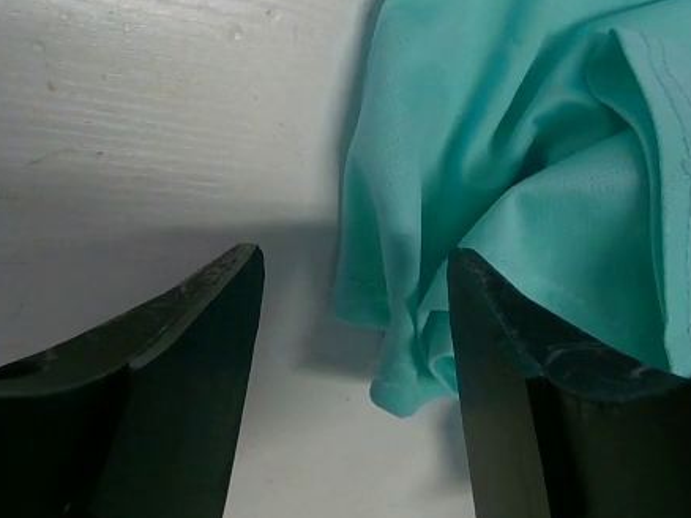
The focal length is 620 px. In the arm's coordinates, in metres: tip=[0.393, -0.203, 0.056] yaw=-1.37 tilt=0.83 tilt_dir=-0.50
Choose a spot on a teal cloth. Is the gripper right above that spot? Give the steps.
Teal cloth: pixel (581, 114)
Spot straight below the gripper: (283, 221)
Error right in the picture ≈ 0.083 m
Error up in the picture ≈ 0.028 m
Picture right, in the arm's axes = (cos(yaw), sin(yaw)) = (cos(-1.37), sin(-1.37)) = (0.199, -0.980)
Picture up, in the arm's axes = (-sin(yaw), cos(yaw)) = (0.980, 0.199)
Move = error right × picture right + error up × picture up = 0.083 × (0.199, -0.980) + 0.028 × (0.980, 0.199) = (0.044, -0.076) m
New position = tip + move = (0.393, -0.203) + (0.044, -0.076) = (0.437, -0.279) m
Length of the move = √(0.044² + (-0.076)²) = 0.088 m
Lined up (within 0.02 m)? 0.088 ≥ 0.02, so no
